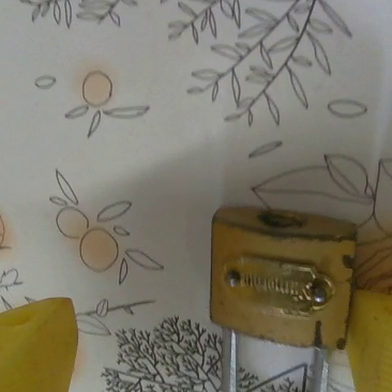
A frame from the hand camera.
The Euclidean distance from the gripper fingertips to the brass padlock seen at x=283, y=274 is 1 in.
